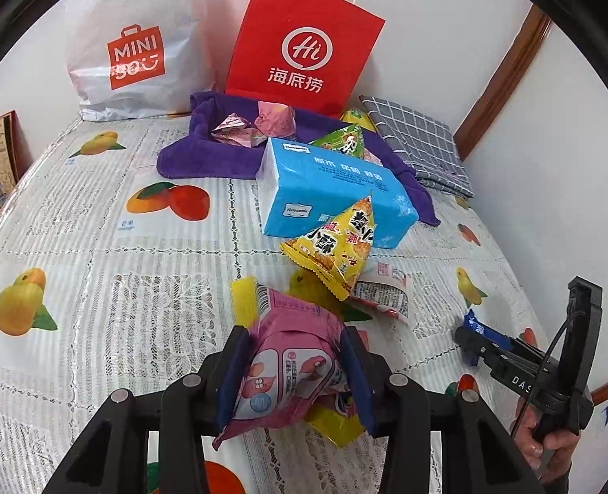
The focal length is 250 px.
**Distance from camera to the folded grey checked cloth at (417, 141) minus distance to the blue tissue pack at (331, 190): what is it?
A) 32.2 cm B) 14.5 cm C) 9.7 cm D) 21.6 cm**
A) 32.2 cm

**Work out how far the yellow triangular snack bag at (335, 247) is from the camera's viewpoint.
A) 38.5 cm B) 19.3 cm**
B) 19.3 cm

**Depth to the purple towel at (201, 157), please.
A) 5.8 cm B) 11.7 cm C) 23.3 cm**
C) 23.3 cm

